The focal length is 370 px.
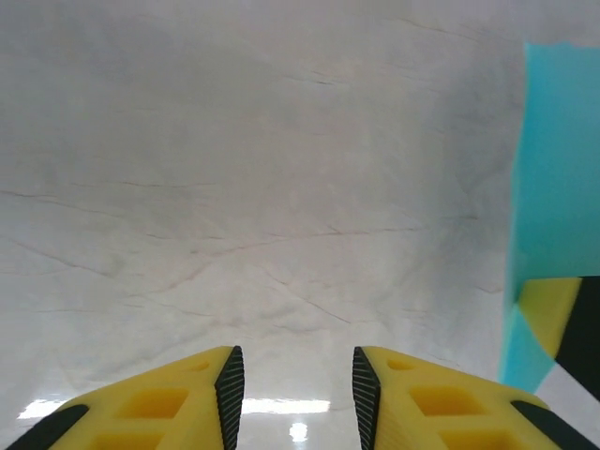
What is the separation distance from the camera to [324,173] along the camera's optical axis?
0.197 m

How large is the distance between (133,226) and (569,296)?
186 millimetres

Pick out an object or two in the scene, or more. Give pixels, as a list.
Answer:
- turquoise paper (553,169)

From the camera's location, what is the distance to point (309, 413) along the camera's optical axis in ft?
0.656

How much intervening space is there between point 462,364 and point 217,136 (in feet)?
0.672

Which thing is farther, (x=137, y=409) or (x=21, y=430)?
(x=21, y=430)

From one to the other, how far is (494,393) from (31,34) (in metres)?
0.199

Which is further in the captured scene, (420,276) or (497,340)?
(497,340)

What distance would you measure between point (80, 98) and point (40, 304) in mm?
89

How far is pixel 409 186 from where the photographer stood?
0.216 metres

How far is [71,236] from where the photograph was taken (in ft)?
0.517

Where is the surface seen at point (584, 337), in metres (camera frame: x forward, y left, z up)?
(0.138, -0.110, -0.042)

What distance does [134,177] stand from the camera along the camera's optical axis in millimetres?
165

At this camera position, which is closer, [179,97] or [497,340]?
[179,97]

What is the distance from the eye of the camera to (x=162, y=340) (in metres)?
0.172

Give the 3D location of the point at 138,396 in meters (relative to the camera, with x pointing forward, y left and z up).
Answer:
(0.067, 0.029, -0.031)

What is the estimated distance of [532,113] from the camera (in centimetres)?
24.3

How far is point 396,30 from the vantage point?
0.684 ft
